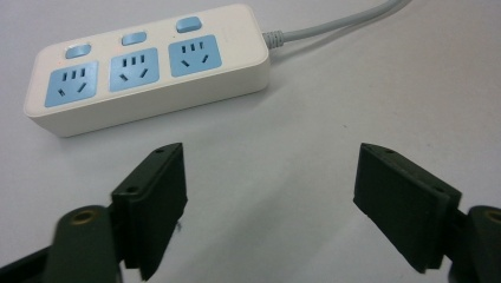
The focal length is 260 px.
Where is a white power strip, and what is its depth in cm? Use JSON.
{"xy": [128, 74], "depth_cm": 17.1}
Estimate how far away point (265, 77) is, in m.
0.18
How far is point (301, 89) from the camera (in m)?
0.19
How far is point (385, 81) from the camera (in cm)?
19.0
